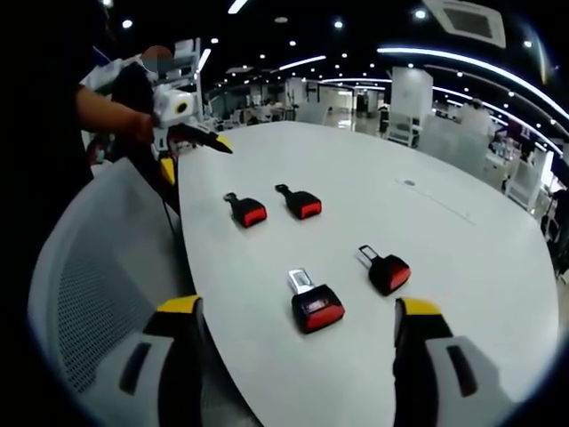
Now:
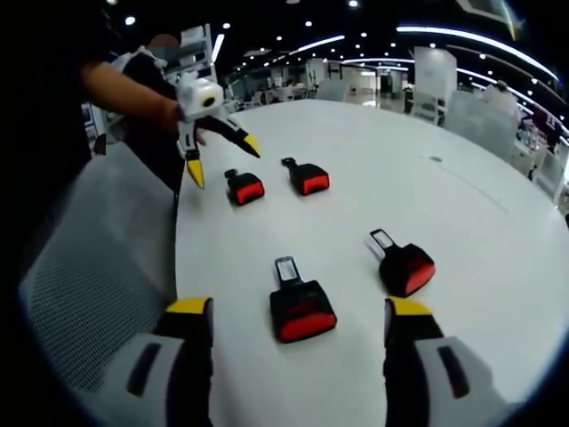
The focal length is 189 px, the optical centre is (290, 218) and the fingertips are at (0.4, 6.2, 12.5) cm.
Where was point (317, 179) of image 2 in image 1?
[312, 205]
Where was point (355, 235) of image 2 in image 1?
[346, 250]
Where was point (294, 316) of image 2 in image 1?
[313, 311]
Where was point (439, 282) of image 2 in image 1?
[415, 282]
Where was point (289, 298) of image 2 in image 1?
[308, 298]
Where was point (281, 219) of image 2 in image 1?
[285, 239]
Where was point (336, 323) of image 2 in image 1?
[344, 314]
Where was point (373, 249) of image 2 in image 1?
[362, 260]
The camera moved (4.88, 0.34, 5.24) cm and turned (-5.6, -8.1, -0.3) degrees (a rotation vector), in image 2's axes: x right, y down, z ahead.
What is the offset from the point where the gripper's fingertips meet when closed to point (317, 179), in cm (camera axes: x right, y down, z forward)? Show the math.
In image 1: (312, 205)
Lens distortion: small
With the camera's turn undone = (312, 205) rotated by (5.6, 8.1, 0.3) degrees = (340, 186)
Disparity in x = 340 - 317 = 23 px
Pixels from centre = 340 - 290 = 50 px
Depth = (focal length * move right - pixels from centre * move ahead) / disparity = (189 * 4.88 - 50 * 5.24) / 23 = (922.32 - 262) / 23 = 660.32 / 23 = 28.7 cm
Right of the camera ~ 4.2 cm
Down from the camera ~ -6.1 cm
From the fingertips = (right, down, depth) - fingertips = (4.2, -6.1, 28.7) - (0.4, 6.2, 12.5) = (3.8, -12.3, 16.2) cm
If I closed now, would that point be between the fingertips? no
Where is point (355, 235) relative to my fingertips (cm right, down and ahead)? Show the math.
In image 1: (346, 250)
Lens distortion: small
With the camera's turn undone = (346, 250) rotated by (5.6, 8.1, 0.3) degrees = (376, 233)
Disparity in x = 376 - 355 = 21 px
Pixels from centre = 376 - 290 = 86 px
Depth = (focal length * move right - pixels from centre * move ahead) / disparity = (189 * 4.88 - 86 * 5.24) / 21 = (922.32 - 450.64) / 21 = 471.68 / 21 = 22.5 cm
Right of the camera ~ 8.0 cm
Down from the camera ~ 2.1 cm
From the fingertips = (right, down, depth) - fingertips = (8.0, 2.1, 22.5) - (0.4, 6.2, 12.5) = (7.6, -4.1, 10.0) cm
If I closed now, would that point be between the fingertips? no
